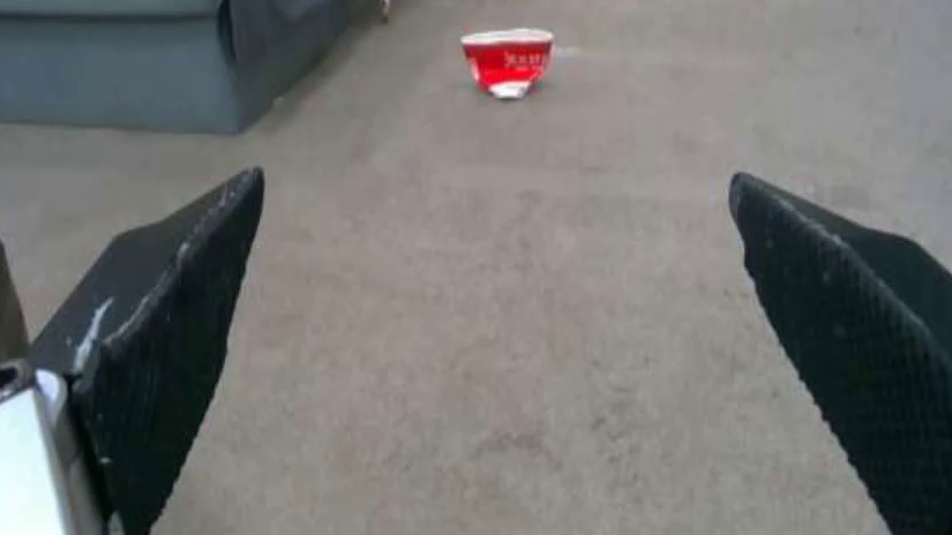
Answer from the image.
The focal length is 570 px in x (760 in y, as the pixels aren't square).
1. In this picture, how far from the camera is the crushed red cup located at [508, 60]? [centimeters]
Roughly 97.8 centimeters from the viewpoint.
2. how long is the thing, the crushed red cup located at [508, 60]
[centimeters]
Around 13.5 centimeters, longest side.
